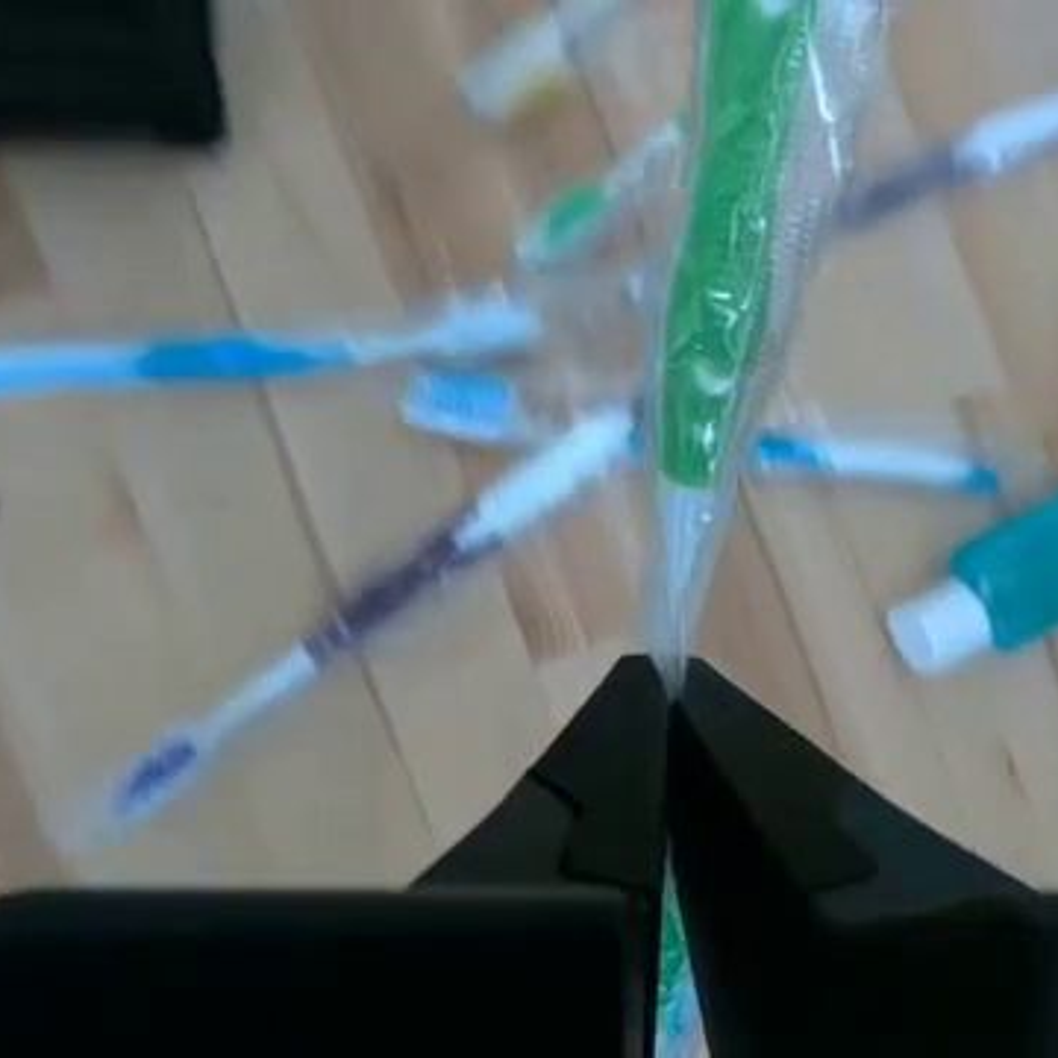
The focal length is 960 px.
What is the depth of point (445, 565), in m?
0.27
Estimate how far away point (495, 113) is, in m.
0.28
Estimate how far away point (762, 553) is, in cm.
29.0
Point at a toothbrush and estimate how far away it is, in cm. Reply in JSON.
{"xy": [551, 480], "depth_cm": 27.9}
